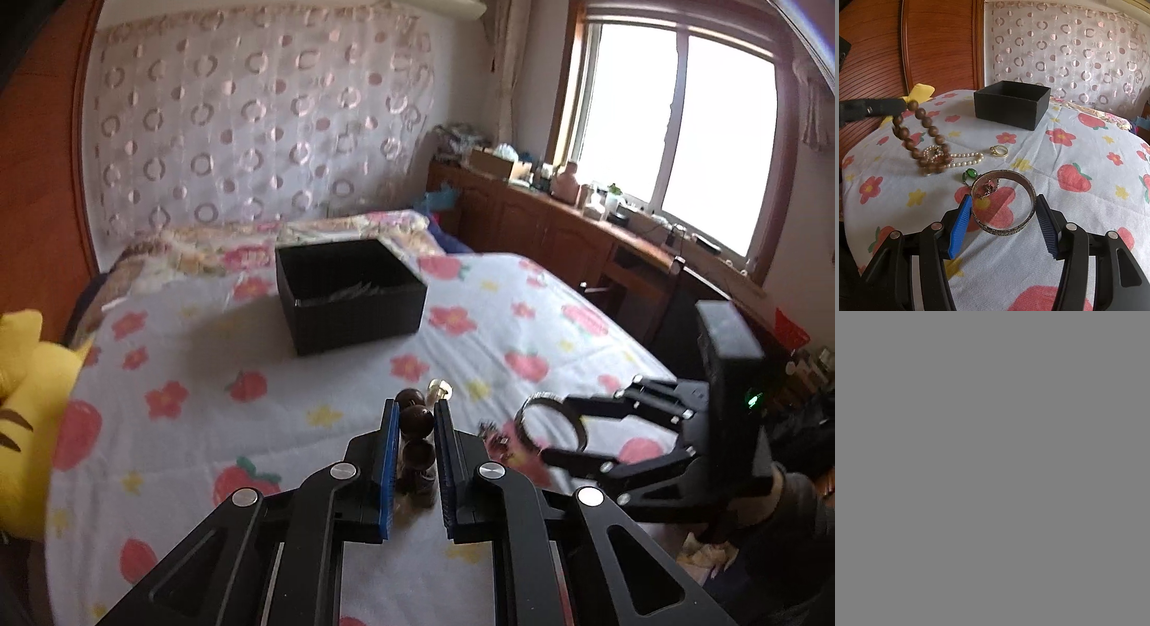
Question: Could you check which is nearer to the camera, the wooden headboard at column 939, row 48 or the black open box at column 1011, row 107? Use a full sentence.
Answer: Comparing the wooden headboard at column 939, row 48 with the black open box at column 1011, row 107, the nearer to the camera is the black open box.

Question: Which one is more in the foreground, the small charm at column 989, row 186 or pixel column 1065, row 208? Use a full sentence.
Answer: Of pixel column 1065, row 208 and the small charm at column 989, row 186, the one nearer the lens is pixel column 1065, row 208.

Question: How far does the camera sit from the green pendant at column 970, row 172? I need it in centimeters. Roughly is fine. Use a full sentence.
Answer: Looking through the camera, the green pendant at column 970, row 172 is about 17 cm away.

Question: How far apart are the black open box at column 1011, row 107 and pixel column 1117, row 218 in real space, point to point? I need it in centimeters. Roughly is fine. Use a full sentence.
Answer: The vector from the black open box at column 1011, row 107 to pixel column 1117, row 218 has a length of 23 cm.

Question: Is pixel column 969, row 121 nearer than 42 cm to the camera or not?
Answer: Yes.

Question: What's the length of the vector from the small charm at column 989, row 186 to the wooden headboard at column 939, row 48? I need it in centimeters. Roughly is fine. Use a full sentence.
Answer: The small charm at column 989, row 186 and the wooden headboard at column 939, row 48 sit about 111 cm from each other.

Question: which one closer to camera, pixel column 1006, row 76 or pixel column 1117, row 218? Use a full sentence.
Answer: Of pixel column 1117, row 218 and pixel column 1006, row 76, the one nearer the lens is pixel column 1117, row 218.

